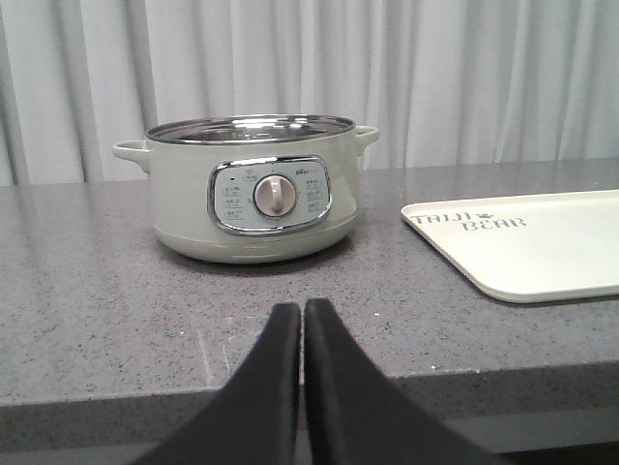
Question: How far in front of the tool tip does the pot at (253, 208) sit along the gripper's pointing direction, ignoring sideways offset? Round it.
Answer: approx. 32 centimeters

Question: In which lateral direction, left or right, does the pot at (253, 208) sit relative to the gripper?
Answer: left

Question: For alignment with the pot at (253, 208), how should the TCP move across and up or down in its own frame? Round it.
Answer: 4 centimeters to the left and 9 centimeters down

